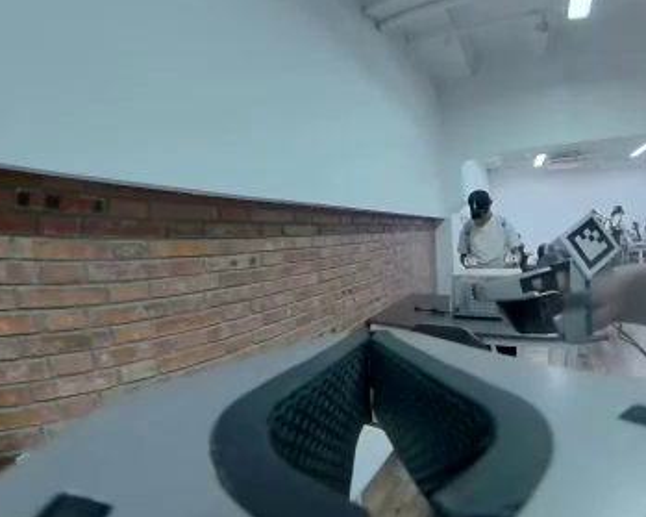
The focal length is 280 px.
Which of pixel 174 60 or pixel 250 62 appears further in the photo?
pixel 250 62

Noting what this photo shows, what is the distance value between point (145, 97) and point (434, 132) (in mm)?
2660

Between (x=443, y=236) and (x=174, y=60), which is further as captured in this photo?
(x=443, y=236)

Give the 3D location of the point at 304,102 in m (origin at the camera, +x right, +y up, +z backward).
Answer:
(-0.089, 0.634, -1.034)

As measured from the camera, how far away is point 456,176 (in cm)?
272.5

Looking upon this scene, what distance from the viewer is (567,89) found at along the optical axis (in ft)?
6.247

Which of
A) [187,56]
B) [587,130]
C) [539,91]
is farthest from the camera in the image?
[539,91]

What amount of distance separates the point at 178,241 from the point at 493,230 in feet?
6.473

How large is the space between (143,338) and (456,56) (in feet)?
10.482

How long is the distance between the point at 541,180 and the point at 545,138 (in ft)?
8.640

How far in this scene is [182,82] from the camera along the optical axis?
643 mm

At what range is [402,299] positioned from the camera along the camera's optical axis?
2193mm

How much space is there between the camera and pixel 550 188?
404.8 cm

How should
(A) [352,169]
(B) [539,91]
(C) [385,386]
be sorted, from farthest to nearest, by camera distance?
(B) [539,91] → (A) [352,169] → (C) [385,386]

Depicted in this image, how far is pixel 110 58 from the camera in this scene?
485mm

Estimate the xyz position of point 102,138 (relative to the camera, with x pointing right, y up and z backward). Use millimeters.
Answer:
(-515, 247, -523)

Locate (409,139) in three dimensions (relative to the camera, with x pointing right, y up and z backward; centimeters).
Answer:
(67.3, 91.1, -195.9)

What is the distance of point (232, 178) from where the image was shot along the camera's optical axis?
822 millimetres

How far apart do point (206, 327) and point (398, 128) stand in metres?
1.717

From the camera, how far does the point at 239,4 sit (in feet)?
2.357

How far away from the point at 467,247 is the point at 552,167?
13.221 ft

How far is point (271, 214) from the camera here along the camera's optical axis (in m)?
1.137

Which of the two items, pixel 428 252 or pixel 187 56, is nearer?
pixel 187 56
